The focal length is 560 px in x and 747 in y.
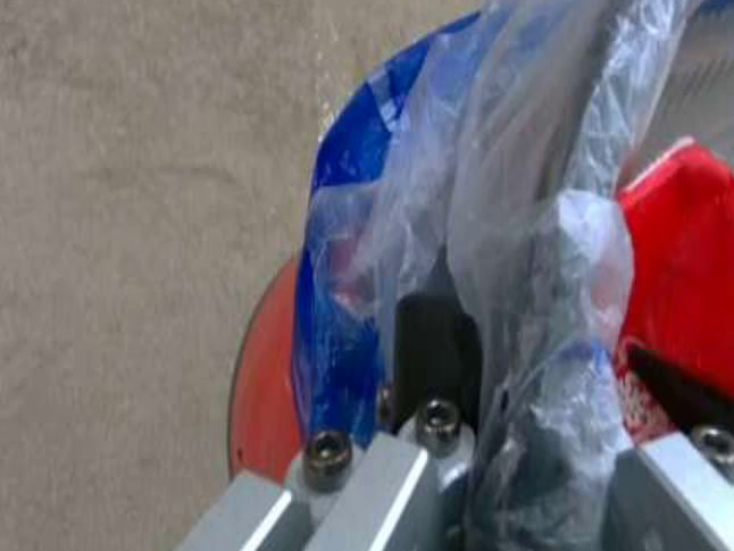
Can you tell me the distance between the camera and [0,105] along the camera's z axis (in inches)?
17.86

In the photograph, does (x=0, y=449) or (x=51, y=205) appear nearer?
(x=0, y=449)

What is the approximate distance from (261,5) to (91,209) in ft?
0.76

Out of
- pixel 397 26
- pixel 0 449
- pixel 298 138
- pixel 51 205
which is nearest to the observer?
pixel 0 449

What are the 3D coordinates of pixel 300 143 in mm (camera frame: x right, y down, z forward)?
(-63, -96, 550)

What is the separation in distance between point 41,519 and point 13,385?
72mm

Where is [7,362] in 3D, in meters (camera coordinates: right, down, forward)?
(-0.247, 0.046, 0.412)

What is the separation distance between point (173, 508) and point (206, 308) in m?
0.12

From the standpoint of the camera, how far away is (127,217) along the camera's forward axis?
46.7 cm

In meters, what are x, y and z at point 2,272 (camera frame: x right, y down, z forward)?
(-0.257, -0.002, 0.423)

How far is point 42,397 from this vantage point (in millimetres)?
414

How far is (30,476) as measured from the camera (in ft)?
1.31

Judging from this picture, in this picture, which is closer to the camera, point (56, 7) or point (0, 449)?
point (0, 449)

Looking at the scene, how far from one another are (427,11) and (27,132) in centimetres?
42.5

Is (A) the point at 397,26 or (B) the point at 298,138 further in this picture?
(A) the point at 397,26

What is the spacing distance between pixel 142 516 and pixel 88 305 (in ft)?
0.41

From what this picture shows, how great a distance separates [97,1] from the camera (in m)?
0.51

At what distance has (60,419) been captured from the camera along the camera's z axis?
0.41 meters

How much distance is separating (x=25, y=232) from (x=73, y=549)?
17.5 cm

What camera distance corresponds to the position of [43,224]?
442 mm

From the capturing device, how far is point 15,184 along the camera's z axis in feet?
1.45

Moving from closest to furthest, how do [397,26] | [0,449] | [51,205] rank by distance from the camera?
[0,449]
[51,205]
[397,26]

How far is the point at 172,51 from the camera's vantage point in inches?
20.58
